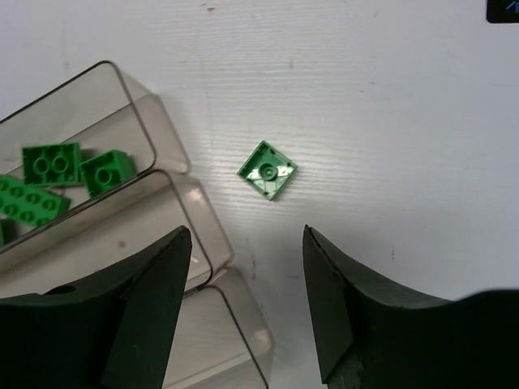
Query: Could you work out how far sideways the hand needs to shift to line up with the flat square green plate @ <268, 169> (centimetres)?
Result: right by 1.2
